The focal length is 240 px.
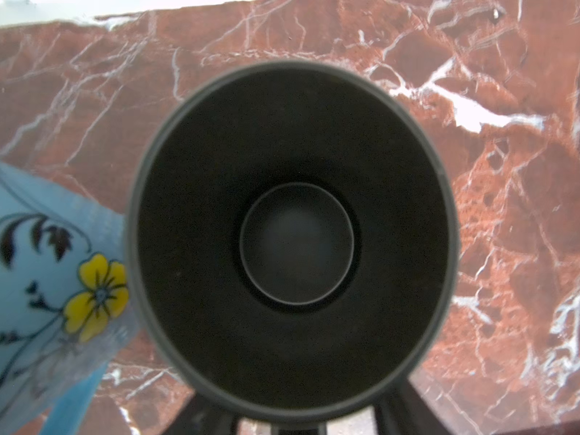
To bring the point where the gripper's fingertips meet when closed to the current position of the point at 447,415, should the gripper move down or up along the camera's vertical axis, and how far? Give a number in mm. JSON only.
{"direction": "down", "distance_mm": 58}

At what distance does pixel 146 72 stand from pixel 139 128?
0.124 feet

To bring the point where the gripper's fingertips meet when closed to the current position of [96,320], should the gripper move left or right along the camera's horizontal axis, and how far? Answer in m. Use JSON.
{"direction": "left", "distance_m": 0.066}

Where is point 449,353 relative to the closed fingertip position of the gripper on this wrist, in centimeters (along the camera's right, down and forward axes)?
(9.1, 2.6, 4.7)

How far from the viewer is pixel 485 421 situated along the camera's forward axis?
5.34 inches

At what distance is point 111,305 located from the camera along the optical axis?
87 millimetres

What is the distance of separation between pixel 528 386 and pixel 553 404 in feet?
0.06

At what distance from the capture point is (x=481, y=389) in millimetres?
138

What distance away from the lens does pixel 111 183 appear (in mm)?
164

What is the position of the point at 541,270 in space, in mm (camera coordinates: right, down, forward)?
(161, 32, 145)

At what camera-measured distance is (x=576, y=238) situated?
14.7 cm

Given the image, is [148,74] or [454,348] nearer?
[454,348]

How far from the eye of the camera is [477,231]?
150 mm

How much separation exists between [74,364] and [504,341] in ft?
0.68

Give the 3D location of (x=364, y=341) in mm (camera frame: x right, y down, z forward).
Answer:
(24, 37, 76)

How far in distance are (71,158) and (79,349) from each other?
0.454 ft

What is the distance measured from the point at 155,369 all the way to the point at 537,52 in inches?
12.73

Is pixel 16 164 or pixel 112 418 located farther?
pixel 16 164

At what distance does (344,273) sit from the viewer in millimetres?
135

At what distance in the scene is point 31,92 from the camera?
0.571ft

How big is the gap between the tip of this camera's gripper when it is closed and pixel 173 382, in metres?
0.10

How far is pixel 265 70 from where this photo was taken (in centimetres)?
6.5

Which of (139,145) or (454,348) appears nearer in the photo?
(454,348)

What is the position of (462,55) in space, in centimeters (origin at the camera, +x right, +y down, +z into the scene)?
(12.4, -10.9, 16.6)

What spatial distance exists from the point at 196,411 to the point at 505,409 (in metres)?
0.18
